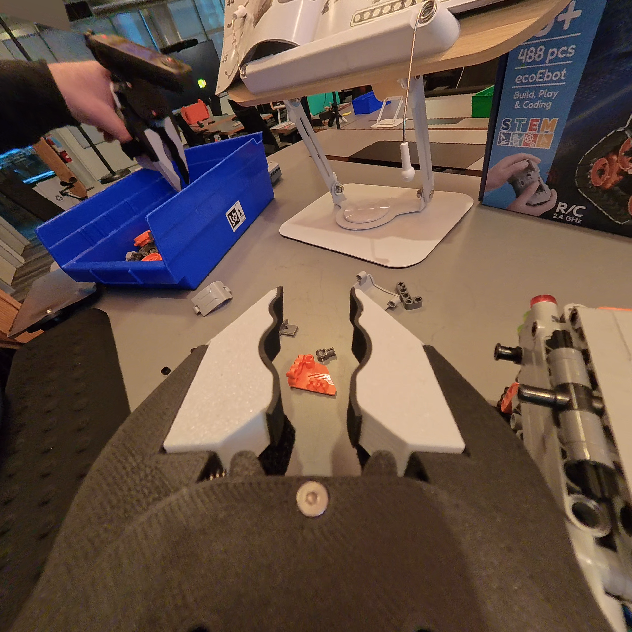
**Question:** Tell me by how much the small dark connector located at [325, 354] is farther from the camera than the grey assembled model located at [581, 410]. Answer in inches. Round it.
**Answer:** 6 inches

